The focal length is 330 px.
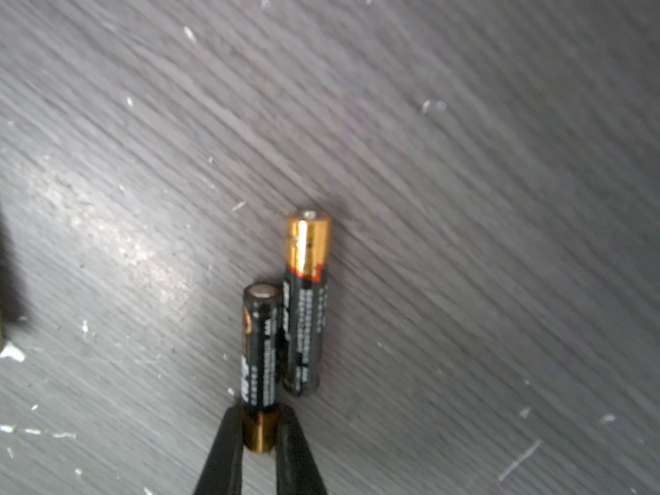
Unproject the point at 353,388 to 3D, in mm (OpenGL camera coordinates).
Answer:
(6, -37, -96)

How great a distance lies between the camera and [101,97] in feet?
0.212

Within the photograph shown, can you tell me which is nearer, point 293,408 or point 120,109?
point 120,109

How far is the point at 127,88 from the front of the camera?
6.5 cm

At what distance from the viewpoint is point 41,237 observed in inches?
2.81

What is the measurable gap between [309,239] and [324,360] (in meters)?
0.037

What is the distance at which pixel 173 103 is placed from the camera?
2.66 inches

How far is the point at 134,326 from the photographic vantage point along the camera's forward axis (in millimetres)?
82

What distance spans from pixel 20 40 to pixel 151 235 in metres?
0.050

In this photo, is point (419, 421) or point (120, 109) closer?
point (120, 109)

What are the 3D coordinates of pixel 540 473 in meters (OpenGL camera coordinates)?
(0.059, -0.061, -0.111)

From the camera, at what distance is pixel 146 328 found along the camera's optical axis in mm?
82

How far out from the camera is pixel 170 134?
69 millimetres

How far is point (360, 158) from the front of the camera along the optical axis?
3.06 inches

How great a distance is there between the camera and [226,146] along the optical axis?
72 millimetres

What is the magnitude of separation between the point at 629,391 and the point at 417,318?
0.195 feet

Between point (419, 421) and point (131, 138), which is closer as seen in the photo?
point (131, 138)

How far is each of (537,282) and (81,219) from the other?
115mm

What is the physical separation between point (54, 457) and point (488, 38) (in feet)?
0.527

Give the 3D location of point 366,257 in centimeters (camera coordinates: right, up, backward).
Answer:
(0.8, -0.2, -8.5)

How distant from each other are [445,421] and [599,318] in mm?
45
